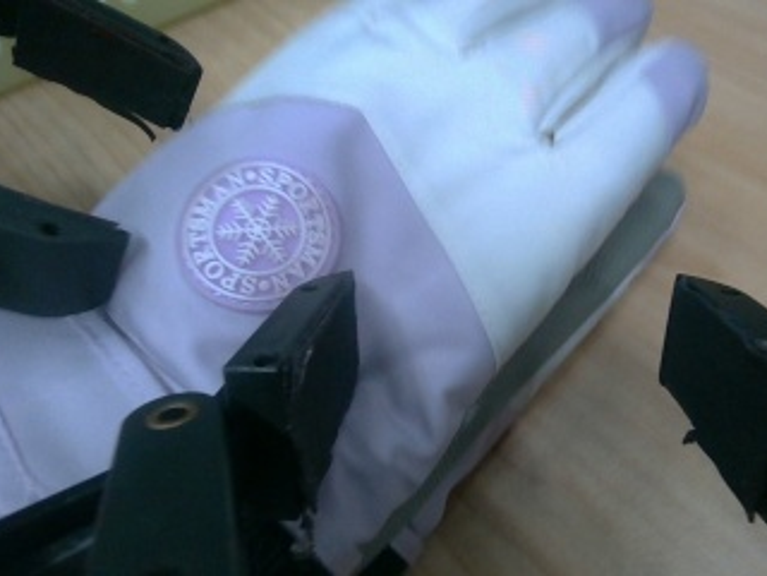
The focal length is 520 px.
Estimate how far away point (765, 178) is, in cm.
20.1
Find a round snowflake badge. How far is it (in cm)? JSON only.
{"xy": [262, 231], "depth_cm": 8.1}
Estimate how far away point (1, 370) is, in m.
0.09
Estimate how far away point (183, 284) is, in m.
0.08
